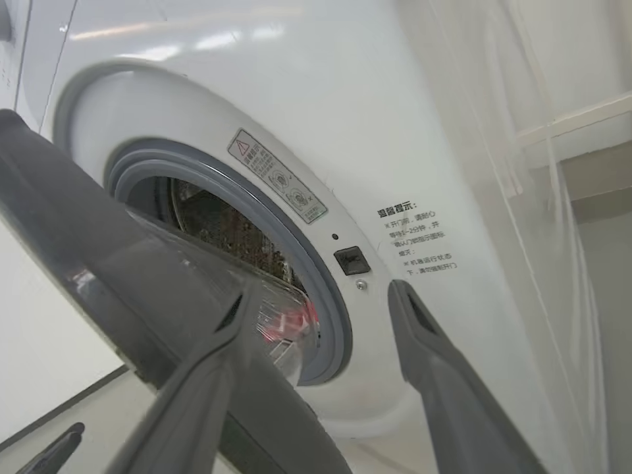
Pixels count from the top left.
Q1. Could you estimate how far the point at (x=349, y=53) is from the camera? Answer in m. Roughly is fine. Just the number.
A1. 0.15

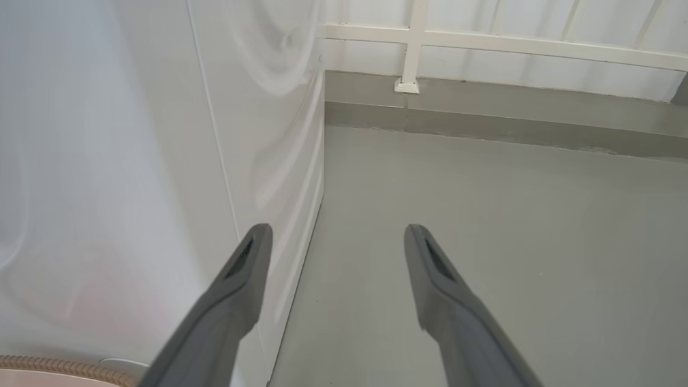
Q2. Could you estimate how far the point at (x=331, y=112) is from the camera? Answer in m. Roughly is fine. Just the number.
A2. 1.04

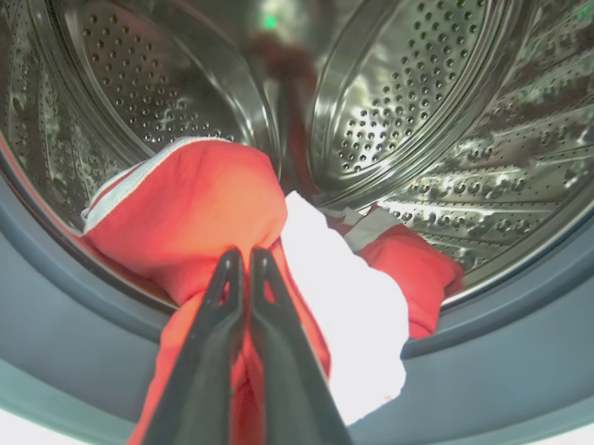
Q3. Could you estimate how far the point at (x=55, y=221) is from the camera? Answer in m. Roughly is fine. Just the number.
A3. 0.19

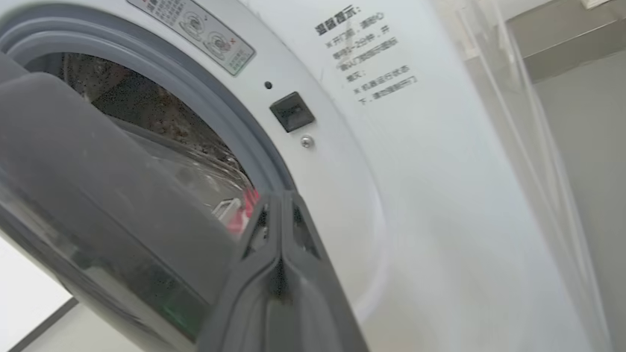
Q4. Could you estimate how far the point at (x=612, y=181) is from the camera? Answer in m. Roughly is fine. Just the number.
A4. 0.65

